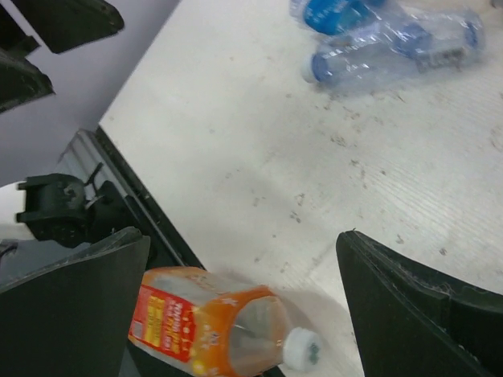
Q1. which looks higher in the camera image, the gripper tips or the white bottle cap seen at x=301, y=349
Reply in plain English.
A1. The gripper tips are higher in the camera image.

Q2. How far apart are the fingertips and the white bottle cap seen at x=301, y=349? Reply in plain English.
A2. Close to 19.6 cm.

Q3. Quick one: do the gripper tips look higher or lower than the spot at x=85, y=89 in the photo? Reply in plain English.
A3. The gripper tips are lower in the photo.

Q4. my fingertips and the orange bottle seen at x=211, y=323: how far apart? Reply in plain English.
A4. 14.7 cm.

